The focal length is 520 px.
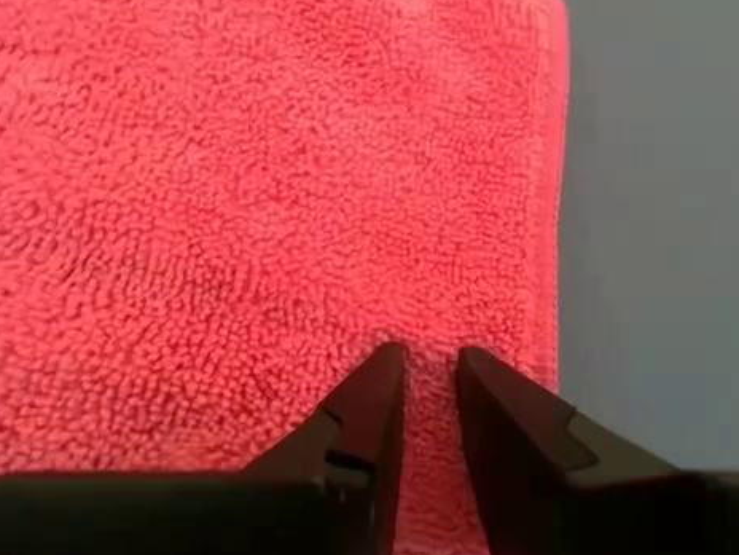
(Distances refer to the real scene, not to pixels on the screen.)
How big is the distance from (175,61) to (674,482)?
0.129 meters

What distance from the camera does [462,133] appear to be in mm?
136

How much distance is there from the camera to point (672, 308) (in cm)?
15.1

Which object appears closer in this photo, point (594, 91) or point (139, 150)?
point (139, 150)

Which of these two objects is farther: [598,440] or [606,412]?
[606,412]

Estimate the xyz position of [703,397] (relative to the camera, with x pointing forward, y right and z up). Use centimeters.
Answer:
(14.5, 9.6, -3.5)

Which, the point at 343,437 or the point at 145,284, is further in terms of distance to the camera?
the point at 145,284

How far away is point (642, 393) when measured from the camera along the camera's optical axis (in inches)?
5.55

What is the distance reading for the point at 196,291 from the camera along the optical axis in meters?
0.114

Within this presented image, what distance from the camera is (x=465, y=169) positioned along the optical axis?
0.441 feet

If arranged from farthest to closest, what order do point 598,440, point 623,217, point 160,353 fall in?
1. point 623,217
2. point 160,353
3. point 598,440

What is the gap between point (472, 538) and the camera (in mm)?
109

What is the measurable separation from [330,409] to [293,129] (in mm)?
77

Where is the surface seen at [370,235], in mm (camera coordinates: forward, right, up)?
(125, 0, 10)

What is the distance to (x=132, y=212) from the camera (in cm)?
11.5

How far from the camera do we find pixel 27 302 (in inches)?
4.18

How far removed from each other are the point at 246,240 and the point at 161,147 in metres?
0.029

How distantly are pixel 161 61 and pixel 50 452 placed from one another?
3.52 inches

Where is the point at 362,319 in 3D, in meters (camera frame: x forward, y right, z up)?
(0.120, -0.002, -0.010)

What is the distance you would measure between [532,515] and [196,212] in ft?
0.301

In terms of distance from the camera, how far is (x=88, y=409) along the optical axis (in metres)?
0.105

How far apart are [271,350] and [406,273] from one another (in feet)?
0.120

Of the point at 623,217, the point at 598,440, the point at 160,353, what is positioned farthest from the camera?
the point at 623,217
